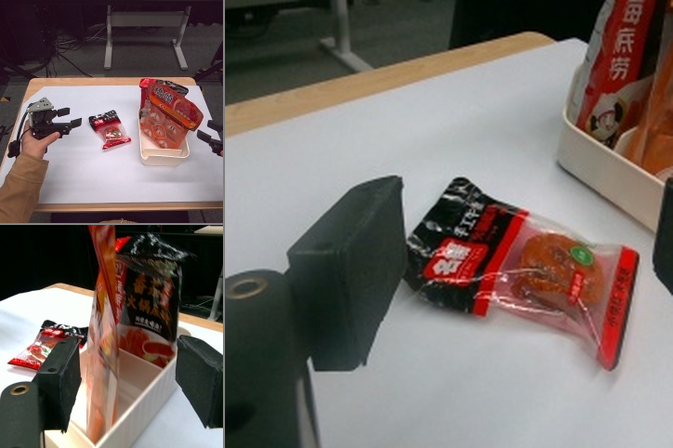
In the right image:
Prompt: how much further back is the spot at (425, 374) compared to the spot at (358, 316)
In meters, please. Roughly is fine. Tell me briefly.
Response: Around 0.15 m, I think.

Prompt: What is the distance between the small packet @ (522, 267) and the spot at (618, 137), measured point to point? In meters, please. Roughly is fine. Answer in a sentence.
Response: I'd say 0.17 m.

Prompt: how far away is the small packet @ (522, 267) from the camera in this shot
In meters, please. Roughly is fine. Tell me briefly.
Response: Somewhere near 0.26 m.

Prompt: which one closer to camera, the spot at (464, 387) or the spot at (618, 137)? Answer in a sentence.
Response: The spot at (464, 387) is in front.

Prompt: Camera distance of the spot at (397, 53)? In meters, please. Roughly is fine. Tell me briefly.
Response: 1.93 m.

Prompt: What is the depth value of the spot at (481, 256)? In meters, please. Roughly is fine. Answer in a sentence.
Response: I'd estimate 0.27 m.

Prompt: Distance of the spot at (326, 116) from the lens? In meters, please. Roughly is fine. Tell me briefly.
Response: Estimated at 0.39 m.

